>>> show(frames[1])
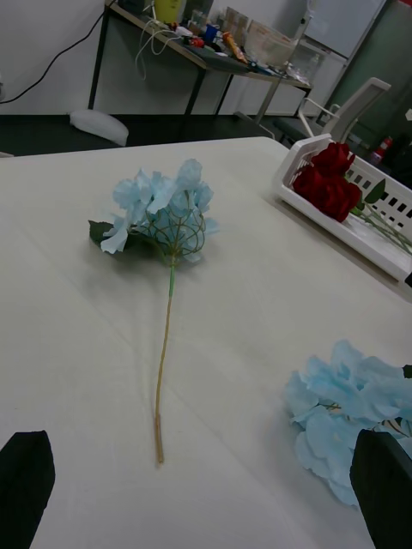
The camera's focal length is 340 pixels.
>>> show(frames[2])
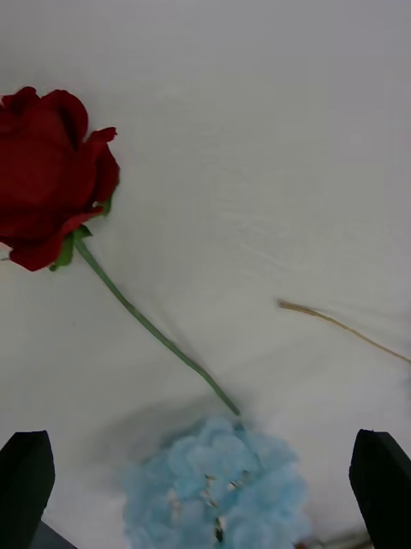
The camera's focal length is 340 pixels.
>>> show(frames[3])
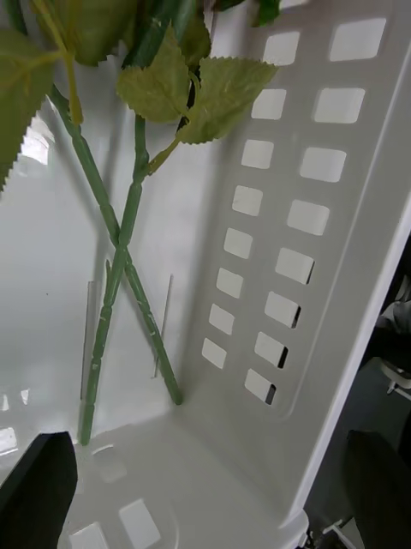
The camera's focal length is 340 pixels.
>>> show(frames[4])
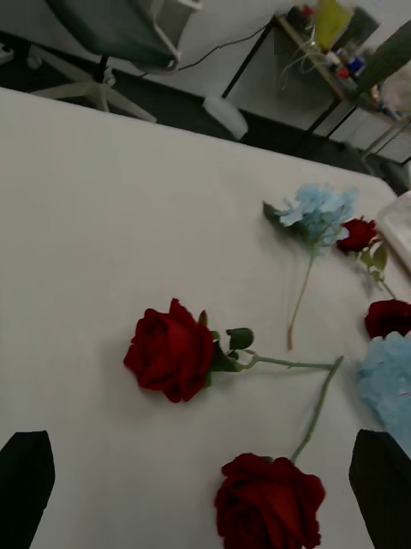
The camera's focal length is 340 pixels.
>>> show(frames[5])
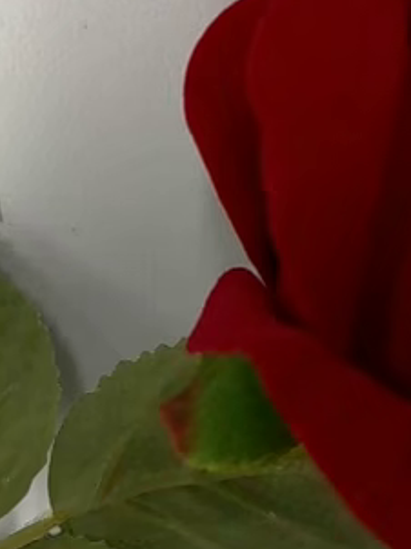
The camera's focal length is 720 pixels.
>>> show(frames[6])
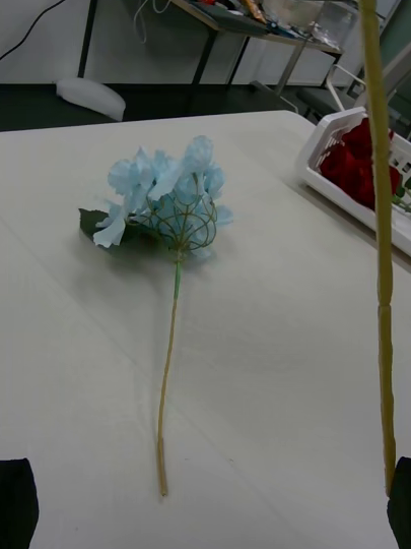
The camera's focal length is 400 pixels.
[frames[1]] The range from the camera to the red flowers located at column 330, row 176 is 70.6 cm.
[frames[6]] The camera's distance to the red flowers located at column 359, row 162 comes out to 68.0 cm.
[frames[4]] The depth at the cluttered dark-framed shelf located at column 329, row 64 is 202.0 cm.
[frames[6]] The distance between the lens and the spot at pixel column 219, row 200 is 57.3 cm.
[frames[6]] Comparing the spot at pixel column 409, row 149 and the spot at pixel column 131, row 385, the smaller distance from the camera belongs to the spot at pixel column 131, row 385.
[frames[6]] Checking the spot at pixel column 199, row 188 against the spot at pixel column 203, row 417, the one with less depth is the spot at pixel column 203, row 417.
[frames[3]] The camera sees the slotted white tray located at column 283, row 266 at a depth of 17.6 cm.
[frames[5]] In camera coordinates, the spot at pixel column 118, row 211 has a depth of 10.1 cm.
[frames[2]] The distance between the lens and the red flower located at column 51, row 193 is 14.8 cm.
